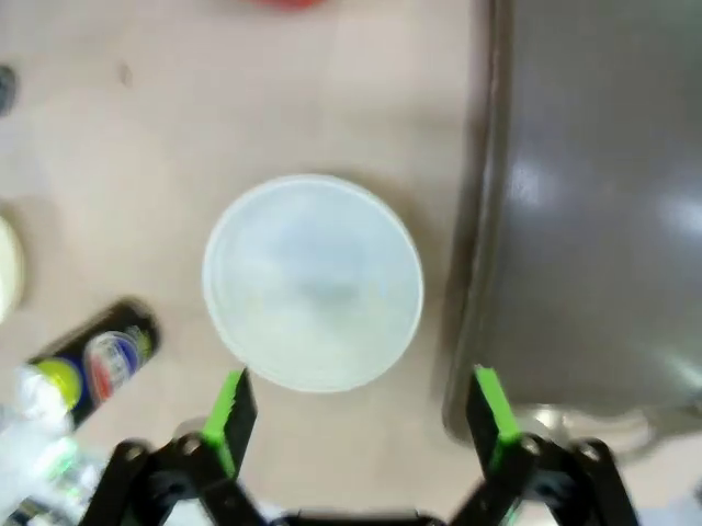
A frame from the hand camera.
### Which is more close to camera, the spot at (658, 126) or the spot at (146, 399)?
The spot at (658, 126)

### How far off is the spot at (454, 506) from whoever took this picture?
29.3 centimetres

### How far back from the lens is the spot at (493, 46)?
19.1 centimetres

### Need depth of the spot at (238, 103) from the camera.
22.0 centimetres

